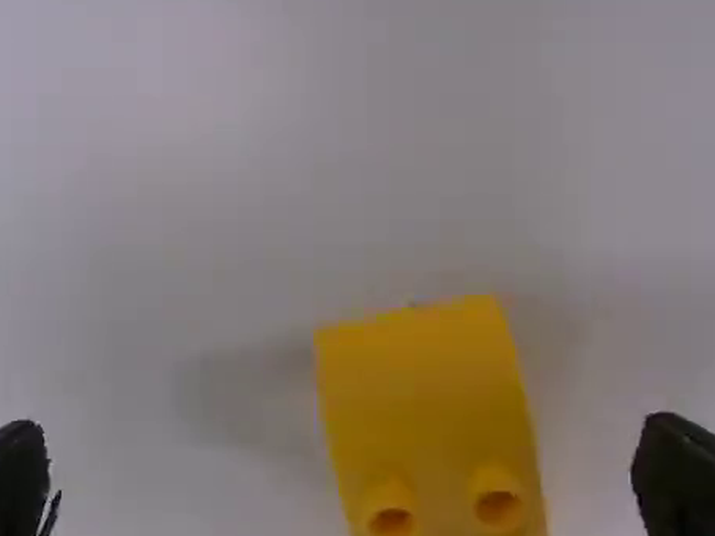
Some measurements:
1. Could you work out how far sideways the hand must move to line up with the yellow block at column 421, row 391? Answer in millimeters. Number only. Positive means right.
11
